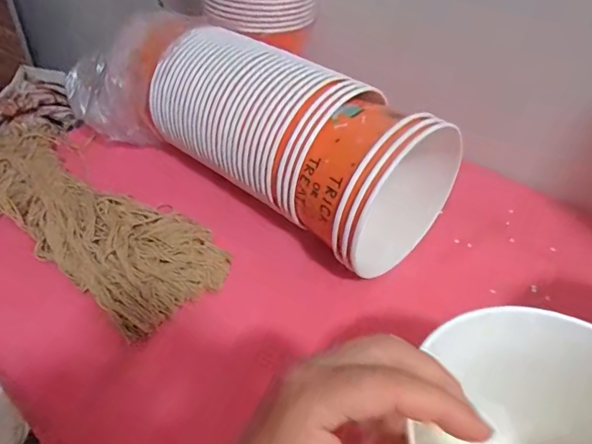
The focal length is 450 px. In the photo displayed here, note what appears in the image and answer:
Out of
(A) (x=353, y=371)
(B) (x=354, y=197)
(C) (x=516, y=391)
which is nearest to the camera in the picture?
(A) (x=353, y=371)

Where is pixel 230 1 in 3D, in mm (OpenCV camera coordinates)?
(-92, -308, 626)

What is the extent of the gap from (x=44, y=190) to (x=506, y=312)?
448 millimetres

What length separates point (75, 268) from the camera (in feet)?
1.408

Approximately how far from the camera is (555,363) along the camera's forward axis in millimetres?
280

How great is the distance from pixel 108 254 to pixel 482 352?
0.317m

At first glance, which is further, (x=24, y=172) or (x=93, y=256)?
(x=24, y=172)

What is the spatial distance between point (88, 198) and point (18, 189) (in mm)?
87

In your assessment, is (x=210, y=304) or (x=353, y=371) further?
(x=210, y=304)

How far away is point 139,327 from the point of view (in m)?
0.397

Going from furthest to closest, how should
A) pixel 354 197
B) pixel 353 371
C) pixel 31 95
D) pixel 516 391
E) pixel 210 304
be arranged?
pixel 31 95, pixel 210 304, pixel 354 197, pixel 516 391, pixel 353 371

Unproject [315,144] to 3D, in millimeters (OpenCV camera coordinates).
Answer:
(18, -72, 425)

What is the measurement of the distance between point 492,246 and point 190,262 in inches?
13.36

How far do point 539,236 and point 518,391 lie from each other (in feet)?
1.025

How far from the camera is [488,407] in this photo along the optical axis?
279mm

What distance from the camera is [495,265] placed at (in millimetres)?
512

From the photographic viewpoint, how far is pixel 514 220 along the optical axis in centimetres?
56.7

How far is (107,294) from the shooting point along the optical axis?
400 mm

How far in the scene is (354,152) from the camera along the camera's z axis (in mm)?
398

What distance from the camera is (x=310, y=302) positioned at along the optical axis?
48.1 cm

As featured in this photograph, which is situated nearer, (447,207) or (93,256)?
(93,256)

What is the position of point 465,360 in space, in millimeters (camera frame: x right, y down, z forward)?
(102, 84, 282)

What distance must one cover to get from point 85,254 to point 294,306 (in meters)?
0.218
